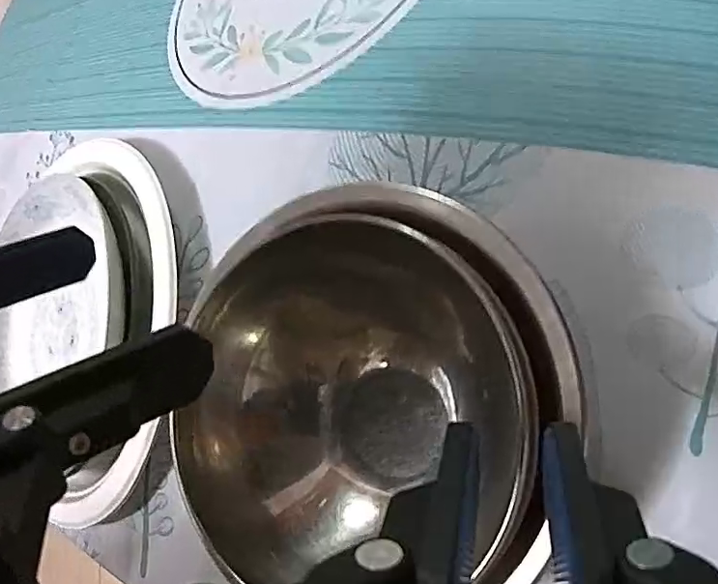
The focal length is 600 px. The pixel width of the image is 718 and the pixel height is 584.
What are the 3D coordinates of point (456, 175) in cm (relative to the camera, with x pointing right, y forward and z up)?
(3.8, 23.0, 4.6)

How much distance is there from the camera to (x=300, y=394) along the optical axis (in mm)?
184

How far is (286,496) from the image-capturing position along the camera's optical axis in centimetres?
17.6

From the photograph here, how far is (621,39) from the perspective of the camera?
0.674 feet

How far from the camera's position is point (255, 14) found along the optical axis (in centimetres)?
31.3

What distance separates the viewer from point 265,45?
0.991 ft

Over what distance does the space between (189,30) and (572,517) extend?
1.174ft

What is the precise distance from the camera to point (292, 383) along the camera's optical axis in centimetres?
18.5

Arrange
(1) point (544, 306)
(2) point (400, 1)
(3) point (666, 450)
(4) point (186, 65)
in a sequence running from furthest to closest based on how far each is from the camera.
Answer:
(4) point (186, 65)
(2) point (400, 1)
(3) point (666, 450)
(1) point (544, 306)

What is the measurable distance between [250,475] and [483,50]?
190 millimetres

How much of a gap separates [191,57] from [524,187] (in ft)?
0.755

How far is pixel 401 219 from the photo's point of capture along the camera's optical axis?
17.0cm

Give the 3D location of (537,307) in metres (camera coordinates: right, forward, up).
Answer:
(0.047, 0.152, -0.004)

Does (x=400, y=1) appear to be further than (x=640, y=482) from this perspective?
Yes

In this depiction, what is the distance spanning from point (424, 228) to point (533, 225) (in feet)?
0.209

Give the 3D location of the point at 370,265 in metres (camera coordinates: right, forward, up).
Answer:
(0.003, 0.170, 0.008)

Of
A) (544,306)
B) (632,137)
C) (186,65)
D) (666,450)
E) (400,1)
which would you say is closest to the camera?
(544,306)

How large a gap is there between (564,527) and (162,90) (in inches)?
13.40

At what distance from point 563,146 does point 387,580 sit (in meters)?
0.180

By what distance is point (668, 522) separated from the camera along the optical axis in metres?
0.168

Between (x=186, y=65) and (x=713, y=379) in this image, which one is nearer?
(x=713, y=379)

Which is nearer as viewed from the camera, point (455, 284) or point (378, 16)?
point (455, 284)

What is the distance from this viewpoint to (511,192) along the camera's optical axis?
0.712 ft
